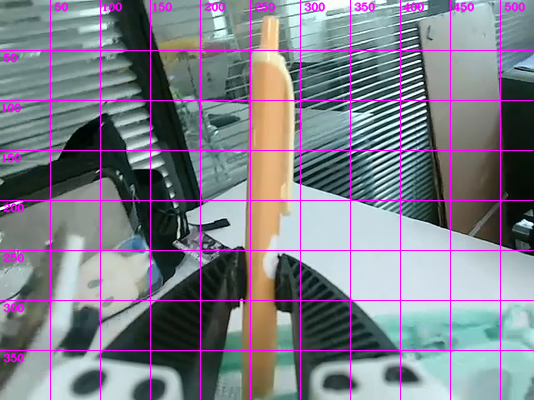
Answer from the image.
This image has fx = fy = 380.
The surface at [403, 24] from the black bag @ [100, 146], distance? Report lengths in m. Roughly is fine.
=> 1.04 m
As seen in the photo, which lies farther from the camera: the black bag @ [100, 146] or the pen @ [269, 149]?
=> The black bag
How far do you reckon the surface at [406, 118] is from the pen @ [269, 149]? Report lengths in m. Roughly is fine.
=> 1.26 m
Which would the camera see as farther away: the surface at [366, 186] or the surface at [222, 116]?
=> The surface at [366, 186]
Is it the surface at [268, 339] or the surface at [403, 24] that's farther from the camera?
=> The surface at [403, 24]
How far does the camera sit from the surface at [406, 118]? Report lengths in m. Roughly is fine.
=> 1.28 m
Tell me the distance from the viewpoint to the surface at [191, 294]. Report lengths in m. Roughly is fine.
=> 0.11 m
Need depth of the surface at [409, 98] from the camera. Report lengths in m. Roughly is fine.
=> 1.27 m
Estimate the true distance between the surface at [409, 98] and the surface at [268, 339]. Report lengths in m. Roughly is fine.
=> 1.28 m
